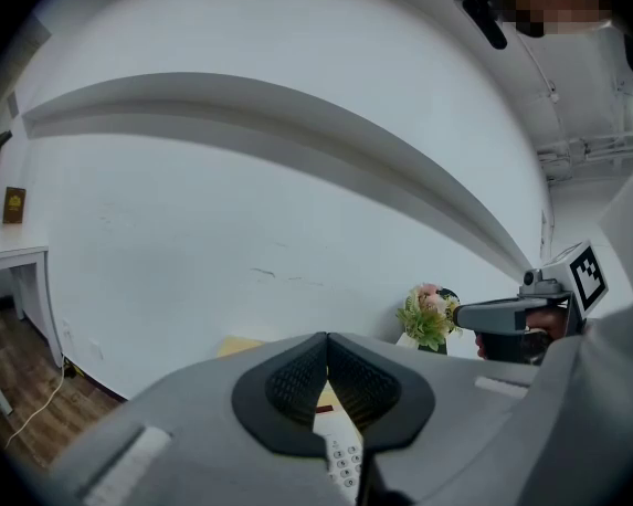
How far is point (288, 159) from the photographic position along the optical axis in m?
0.523

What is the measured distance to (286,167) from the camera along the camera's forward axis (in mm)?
525

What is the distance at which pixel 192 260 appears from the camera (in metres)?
0.489

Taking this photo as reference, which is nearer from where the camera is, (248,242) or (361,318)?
(248,242)

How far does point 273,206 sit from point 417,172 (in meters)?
0.568

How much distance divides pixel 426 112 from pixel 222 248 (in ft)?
2.887

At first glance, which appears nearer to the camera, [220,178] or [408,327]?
[408,327]

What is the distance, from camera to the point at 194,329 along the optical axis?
50.5 cm

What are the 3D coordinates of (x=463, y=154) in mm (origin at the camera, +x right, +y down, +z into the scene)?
(603, -416, 485)

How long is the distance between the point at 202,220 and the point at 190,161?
0.700 feet

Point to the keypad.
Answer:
(344, 459)

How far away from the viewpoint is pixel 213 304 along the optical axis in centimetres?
51.3

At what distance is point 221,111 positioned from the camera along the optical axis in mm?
453

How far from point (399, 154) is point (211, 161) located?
0.645m

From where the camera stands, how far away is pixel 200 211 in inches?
18.95

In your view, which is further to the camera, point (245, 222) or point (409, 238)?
point (409, 238)

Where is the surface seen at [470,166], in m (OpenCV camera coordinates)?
(0.646, -0.373, 0.497)

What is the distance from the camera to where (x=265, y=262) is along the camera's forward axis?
538 millimetres
